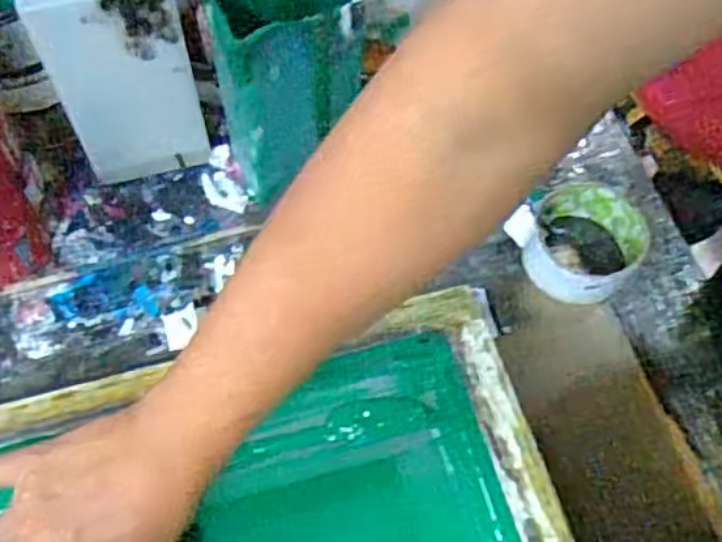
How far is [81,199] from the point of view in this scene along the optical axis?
607 mm

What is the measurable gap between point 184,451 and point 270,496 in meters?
0.161

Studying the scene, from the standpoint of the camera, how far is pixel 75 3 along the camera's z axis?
45.3 cm

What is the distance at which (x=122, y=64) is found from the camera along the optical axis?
50.8 centimetres

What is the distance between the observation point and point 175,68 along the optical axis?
52.4 cm

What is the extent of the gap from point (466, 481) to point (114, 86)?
373mm

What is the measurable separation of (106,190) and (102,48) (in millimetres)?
153

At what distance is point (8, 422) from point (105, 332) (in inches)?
3.97

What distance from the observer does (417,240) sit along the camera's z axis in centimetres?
35.1

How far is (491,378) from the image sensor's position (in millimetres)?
527

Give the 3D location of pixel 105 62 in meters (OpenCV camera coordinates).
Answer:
(-0.174, -0.141, 0.502)

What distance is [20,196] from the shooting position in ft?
1.785

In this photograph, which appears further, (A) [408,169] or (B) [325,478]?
(B) [325,478]

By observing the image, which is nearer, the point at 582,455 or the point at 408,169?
the point at 408,169

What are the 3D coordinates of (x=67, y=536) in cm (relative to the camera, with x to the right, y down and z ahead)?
(-14.6, 13.2, 36.9)

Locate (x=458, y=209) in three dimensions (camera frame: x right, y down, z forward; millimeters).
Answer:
(43, -28, 343)

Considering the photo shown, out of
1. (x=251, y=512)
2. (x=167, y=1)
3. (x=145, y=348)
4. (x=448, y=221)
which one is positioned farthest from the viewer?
(x=145, y=348)

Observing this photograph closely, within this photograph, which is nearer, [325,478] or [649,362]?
[325,478]

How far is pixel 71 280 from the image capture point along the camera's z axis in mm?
586

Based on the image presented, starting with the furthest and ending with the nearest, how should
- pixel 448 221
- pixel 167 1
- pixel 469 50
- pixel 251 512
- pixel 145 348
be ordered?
pixel 145 348 > pixel 251 512 > pixel 167 1 > pixel 448 221 > pixel 469 50

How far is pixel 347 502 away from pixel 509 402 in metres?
0.131

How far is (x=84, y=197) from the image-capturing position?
60.7 cm
